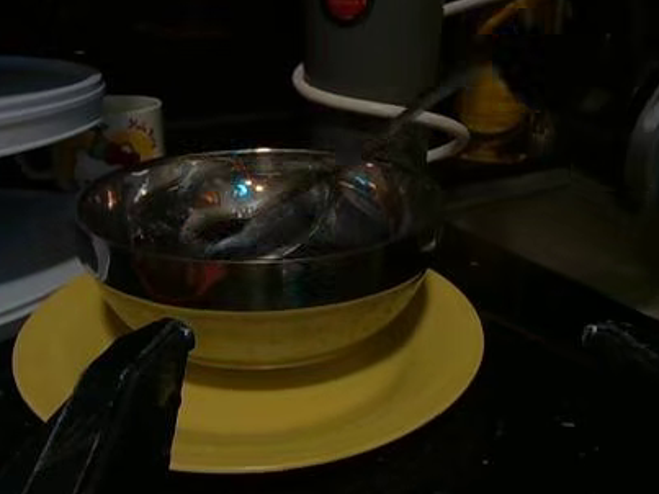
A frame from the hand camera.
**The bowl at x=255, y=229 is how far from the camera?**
32.9 centimeters.

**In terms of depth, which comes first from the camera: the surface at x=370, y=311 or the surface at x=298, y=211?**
The surface at x=370, y=311.

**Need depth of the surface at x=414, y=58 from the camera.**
53.3 centimeters.

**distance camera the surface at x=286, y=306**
25.2 centimeters.

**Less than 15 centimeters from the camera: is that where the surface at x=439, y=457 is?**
No.

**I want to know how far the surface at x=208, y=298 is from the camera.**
25.1 centimeters.

